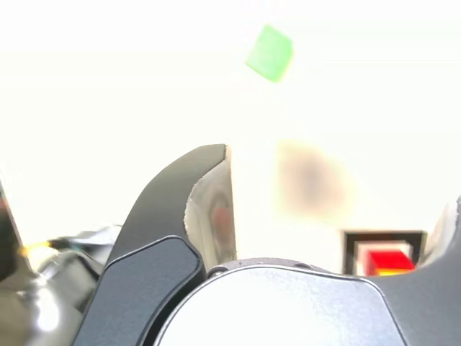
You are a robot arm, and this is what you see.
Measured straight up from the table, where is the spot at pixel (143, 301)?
around 0.280 m
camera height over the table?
around 0.326 m
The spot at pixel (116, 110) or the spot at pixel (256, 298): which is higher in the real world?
the spot at pixel (256, 298)
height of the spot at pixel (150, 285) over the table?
around 0.277 m
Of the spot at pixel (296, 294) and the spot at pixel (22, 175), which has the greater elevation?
the spot at pixel (296, 294)
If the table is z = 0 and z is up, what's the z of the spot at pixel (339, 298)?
around 0.281 m
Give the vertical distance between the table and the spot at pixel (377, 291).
around 0.279 m
